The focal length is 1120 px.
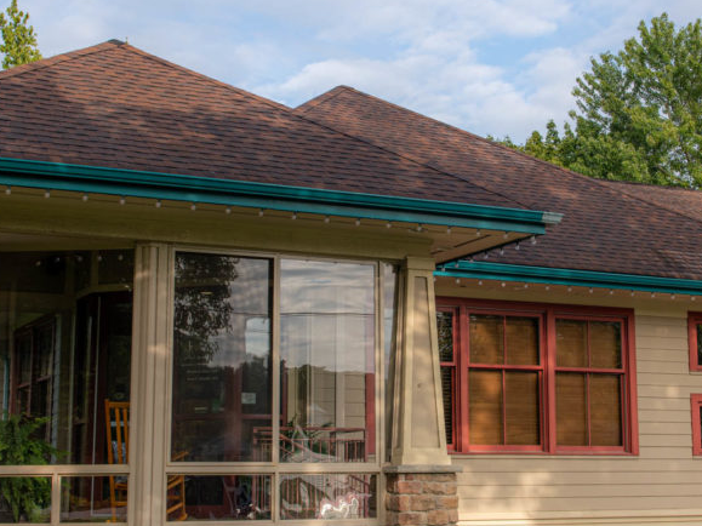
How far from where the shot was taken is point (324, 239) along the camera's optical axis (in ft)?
29.4

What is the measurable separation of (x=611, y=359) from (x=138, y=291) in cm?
557

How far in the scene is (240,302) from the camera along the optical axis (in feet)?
28.5

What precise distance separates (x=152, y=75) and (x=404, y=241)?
276 cm

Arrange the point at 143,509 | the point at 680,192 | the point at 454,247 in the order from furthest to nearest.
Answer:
the point at 680,192
the point at 454,247
the point at 143,509

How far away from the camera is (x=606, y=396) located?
462 inches

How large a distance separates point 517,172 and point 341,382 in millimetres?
5560

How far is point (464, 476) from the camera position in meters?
10.8

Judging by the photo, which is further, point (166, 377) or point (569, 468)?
point (569, 468)

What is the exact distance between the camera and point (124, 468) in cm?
814

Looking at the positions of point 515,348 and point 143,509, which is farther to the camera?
point 515,348

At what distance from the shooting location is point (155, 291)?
8339mm

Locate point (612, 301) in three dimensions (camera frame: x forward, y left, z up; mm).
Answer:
(11759, -2724, -395)

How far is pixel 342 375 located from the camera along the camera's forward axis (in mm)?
9015

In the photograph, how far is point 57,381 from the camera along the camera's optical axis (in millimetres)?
8342

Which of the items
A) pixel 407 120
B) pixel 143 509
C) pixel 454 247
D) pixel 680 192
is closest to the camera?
pixel 143 509

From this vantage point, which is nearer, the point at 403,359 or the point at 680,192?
the point at 403,359

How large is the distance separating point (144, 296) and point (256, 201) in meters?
1.13

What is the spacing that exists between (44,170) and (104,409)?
1948mm

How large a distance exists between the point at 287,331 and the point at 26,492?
227cm

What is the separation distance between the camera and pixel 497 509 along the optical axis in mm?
10935

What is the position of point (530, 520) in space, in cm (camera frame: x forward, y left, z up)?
(1106, -175, -251)

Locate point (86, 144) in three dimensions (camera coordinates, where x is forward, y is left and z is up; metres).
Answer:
(8.13, 1.93, 0.86)
